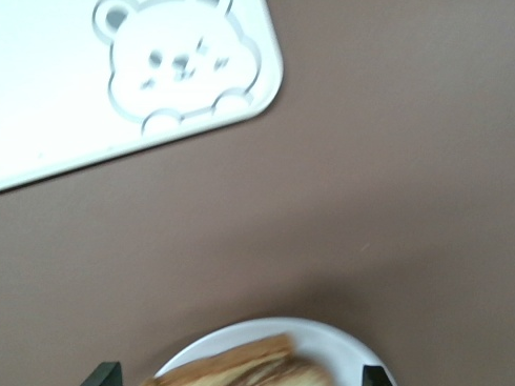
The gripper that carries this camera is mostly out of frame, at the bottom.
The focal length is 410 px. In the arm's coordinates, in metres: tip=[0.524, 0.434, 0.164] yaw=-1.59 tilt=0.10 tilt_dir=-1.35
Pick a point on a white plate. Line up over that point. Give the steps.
White plate: pixel (334, 348)
Going straight down, the gripper lands at: (236, 280)
Offset right in the picture: about 0.075 m
Offset up in the picture: about -0.052 m
Picture right, in the arm's axes = (cos(yaw), sin(yaw)) = (cos(-1.59), sin(-1.59)) = (-0.019, -1.000)
Picture up, in the arm's axes = (-sin(yaw), cos(yaw)) = (1.000, -0.019)
Move = offset right * picture right + offset up * picture up = 0.075 * (-0.019, -1.000) + (-0.052) * (1.000, -0.019) = (-0.053, -0.074) m
Target = tip + move = (0.524, 0.434) + (-0.053, -0.074) = (0.471, 0.360) m
Distance to move = sqrt((-0.053)^2 + (-0.074)^2) = 0.091 m
Lined up to begin with (within 0.02 m)? 0.091 >= 0.02, so no
